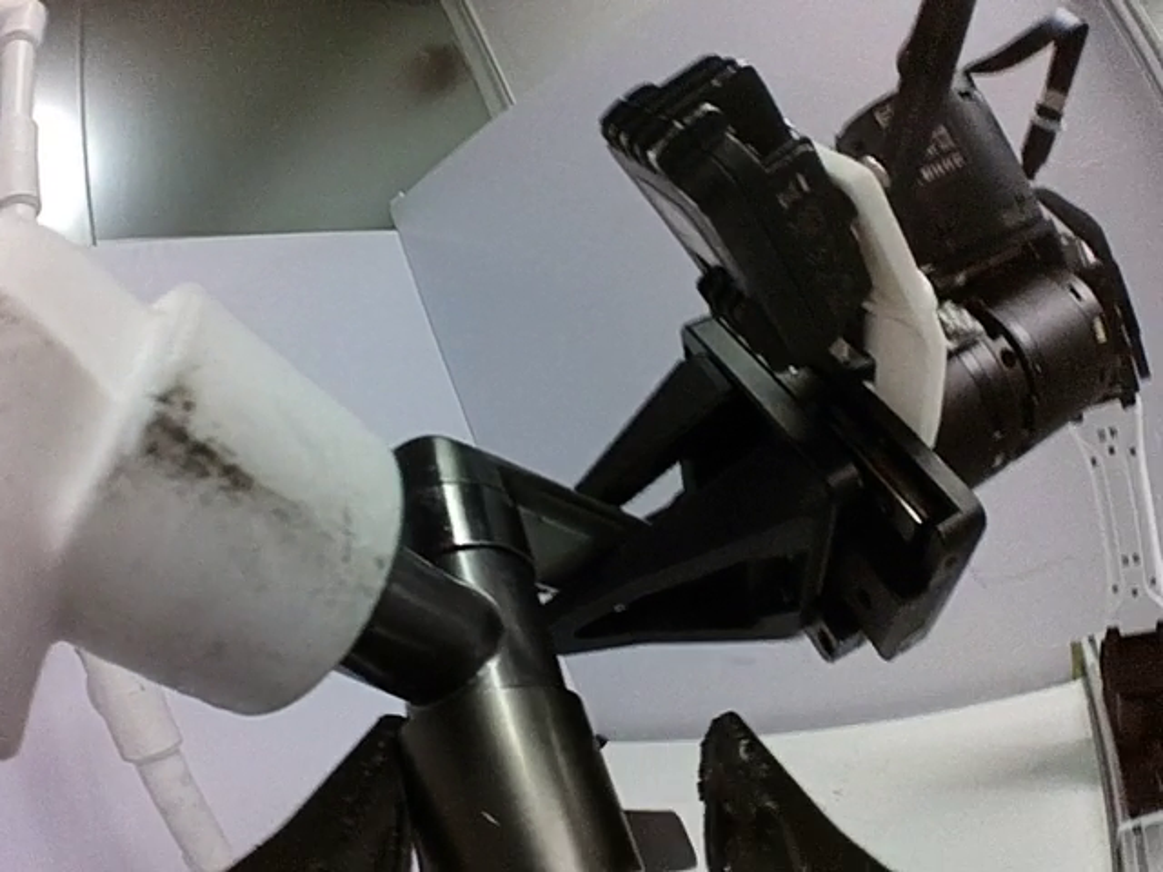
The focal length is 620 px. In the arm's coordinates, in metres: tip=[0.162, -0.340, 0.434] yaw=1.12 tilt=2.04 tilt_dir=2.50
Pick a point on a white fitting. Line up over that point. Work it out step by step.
White fitting: at (902, 326)
Going straight down, the gripper lands at: (567, 738)
Gap right in the image ≈ 0.084 m
Gap up in the image ≈ 0.006 m
Image right, in the arm's axes = (cos(yaw), sin(yaw)) = (cos(1.12), sin(1.12)) = (0.436, 0.900)
Image up, in the arm's axes = (-sin(yaw), cos(yaw)) = (-0.900, 0.436)
Move = gap right × image right + gap up × image up = 0.084 × (0.436, 0.900) + 0.006 × (-0.900, 0.436) = (0.031, 0.078) m
Goal = tip + move = (0.162, -0.340) + (0.031, 0.078) = (0.193, -0.262) m
Length of the move = √(0.031² + 0.078²) = 0.084 m
Lined up before the move (within 0.02 m)? 0.084 ≥ 0.02, so no
